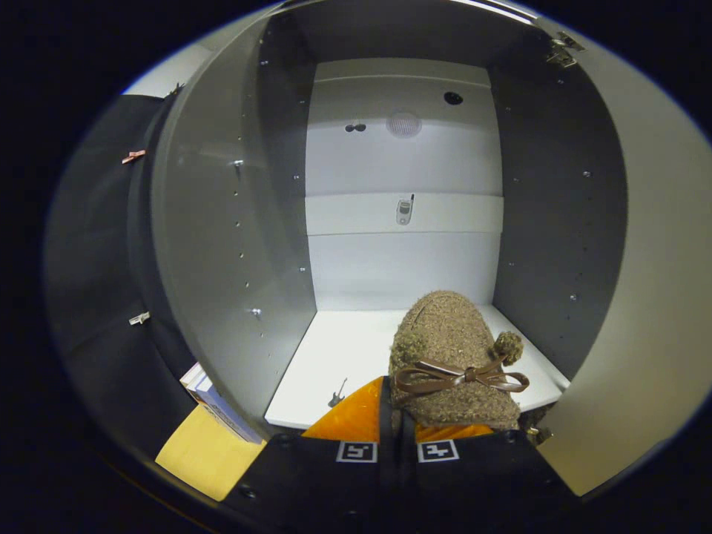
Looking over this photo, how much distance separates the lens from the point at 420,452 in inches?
2.17

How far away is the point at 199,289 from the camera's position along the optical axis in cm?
14.7

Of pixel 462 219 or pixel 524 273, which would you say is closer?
pixel 524 273

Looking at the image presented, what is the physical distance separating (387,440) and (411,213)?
0.375 m

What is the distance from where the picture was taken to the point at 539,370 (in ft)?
0.649

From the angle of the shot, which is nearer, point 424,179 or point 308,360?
point 308,360

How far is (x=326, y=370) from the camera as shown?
27.0 cm

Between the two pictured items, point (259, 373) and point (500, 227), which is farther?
point (500, 227)

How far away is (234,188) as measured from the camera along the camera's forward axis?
0.189 metres

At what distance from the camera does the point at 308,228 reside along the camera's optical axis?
16.11 inches

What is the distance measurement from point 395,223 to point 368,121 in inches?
8.68

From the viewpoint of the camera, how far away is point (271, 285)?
0.269 meters

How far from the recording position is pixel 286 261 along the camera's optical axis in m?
0.319

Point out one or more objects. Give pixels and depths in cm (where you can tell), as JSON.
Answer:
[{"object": "brown fuzzy shoe", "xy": [448, 334]}, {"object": "yellow board", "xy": [203, 452]}, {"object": "white floor", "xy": [333, 348], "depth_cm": 31.8}, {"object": "small box", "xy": [215, 400], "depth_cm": 31.4}, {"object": "shoe cabinet", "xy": [215, 245], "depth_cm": 16.8}]

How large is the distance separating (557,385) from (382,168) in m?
0.437

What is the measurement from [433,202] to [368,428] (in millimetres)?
382

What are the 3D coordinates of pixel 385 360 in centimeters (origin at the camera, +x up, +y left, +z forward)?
(-13.5, -3.4, 28.6)

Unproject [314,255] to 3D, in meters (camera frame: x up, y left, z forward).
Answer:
(0.023, 0.073, 0.422)
